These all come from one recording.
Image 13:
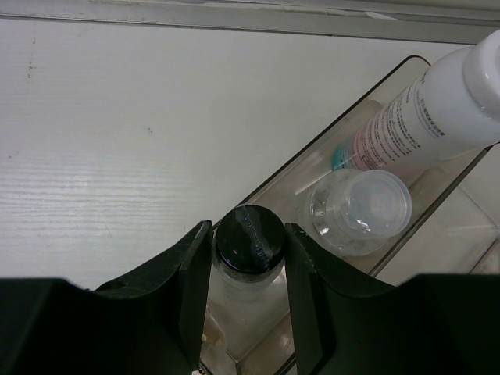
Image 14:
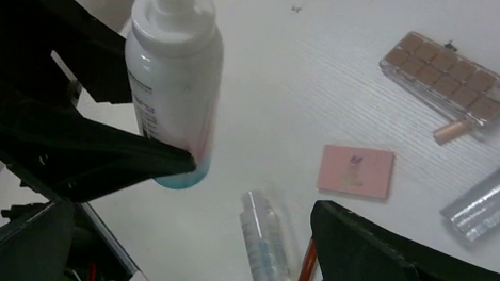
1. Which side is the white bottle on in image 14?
left
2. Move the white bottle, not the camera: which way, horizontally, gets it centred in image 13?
left
